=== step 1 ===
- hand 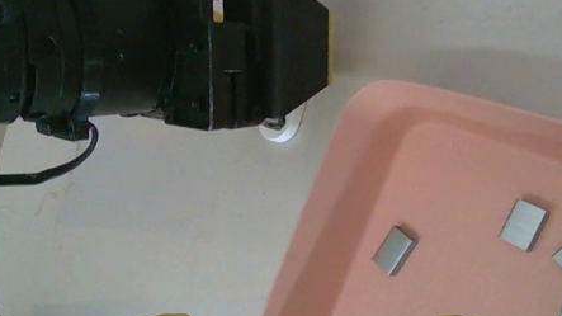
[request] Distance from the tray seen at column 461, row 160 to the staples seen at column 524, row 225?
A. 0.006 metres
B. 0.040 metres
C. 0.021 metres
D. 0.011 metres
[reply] B
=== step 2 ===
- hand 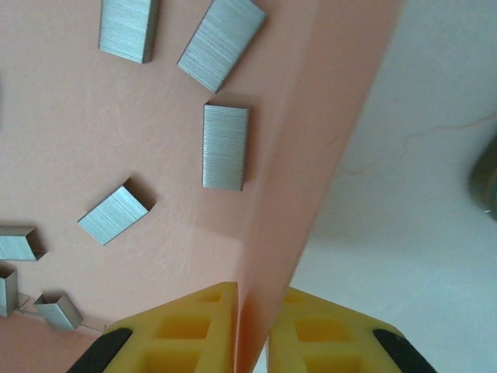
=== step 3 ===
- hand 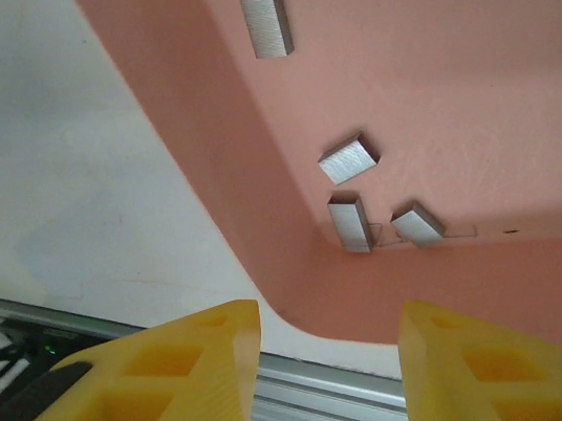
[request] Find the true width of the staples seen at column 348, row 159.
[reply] 0.013 metres
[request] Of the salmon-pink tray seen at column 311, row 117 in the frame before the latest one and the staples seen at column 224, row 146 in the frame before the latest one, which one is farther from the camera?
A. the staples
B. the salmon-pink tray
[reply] A
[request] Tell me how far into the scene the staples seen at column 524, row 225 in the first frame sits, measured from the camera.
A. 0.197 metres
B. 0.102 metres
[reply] A
